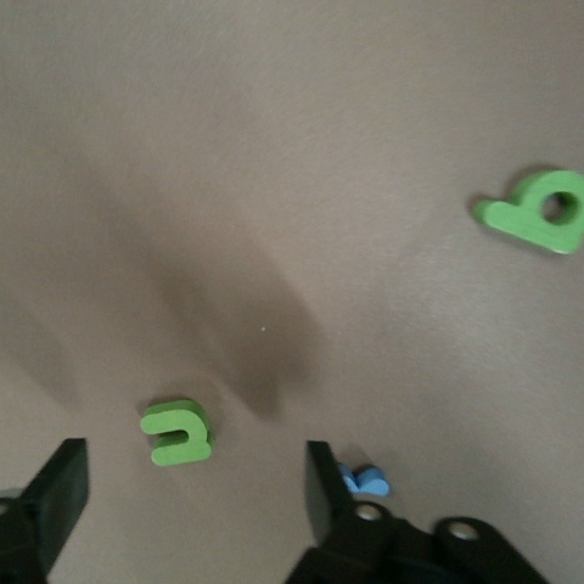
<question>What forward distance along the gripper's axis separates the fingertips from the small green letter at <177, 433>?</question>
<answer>2.2 cm</answer>
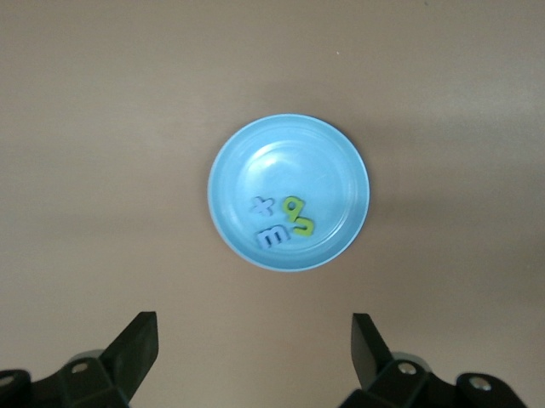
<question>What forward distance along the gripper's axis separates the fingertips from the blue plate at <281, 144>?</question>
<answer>26.0 cm</answer>
